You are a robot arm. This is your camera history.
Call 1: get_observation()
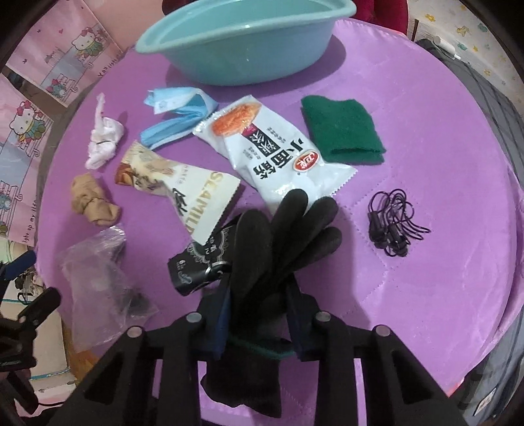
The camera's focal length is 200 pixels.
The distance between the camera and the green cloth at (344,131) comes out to 137 mm.
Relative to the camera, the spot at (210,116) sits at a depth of 173 mm.
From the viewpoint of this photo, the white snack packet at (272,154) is 146 mm away.
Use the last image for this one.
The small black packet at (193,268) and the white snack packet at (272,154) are 103 mm apart.
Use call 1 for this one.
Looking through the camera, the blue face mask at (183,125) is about 175 mm away.
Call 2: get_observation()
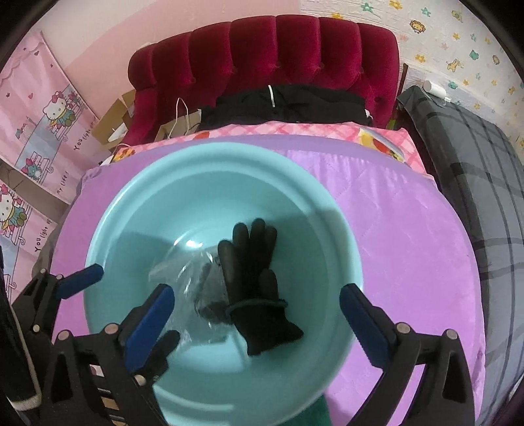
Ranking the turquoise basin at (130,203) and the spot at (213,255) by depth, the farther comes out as the spot at (213,255).
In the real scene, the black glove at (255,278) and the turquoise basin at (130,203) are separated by 163 mm, point to point.
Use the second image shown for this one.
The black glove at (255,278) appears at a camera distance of 194 mm.
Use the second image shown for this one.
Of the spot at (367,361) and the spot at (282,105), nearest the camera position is the spot at (367,361).
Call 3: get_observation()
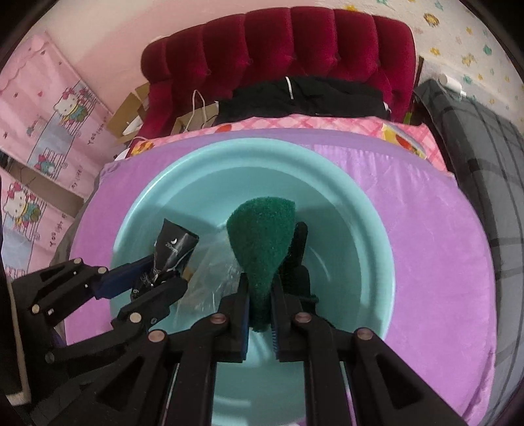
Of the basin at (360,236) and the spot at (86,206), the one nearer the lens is the basin at (360,236).
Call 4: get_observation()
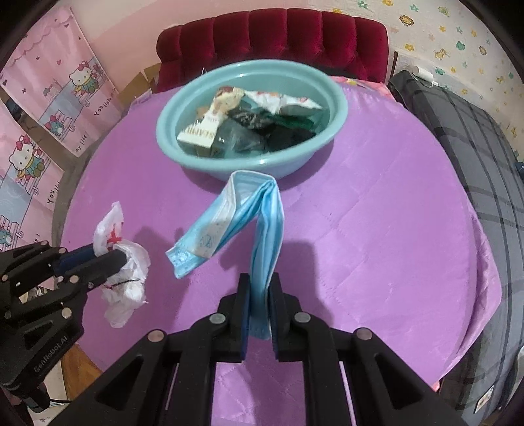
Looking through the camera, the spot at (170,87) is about 802 mm away.
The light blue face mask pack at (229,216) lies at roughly 110 mm from the camera.
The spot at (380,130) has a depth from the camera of 286 mm.
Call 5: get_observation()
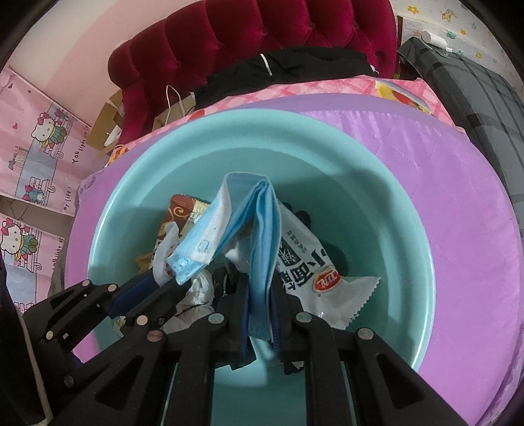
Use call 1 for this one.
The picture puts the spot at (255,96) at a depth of 183 mm.
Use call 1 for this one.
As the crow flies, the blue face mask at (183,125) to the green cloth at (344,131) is 152 mm.
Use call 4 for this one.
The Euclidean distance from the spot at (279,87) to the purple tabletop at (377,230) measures 289 mm.
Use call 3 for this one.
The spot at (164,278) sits 117 mm from the camera.
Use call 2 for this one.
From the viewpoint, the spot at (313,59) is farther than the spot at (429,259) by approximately 375 mm.
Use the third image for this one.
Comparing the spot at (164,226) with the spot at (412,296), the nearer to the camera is the spot at (164,226).
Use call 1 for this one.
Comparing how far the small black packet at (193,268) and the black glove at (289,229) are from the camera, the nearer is the black glove.
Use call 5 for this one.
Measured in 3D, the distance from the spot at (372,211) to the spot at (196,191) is 148 mm.
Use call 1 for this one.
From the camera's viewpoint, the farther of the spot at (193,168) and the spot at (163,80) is the spot at (163,80).
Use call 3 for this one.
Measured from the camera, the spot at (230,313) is 87 mm away.
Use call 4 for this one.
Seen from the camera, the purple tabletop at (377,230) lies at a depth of 229 mm.
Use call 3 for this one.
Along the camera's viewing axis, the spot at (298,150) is 170 mm out.
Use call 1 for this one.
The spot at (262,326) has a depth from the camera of 98 mm.
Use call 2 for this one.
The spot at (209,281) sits 227 mm from the camera.
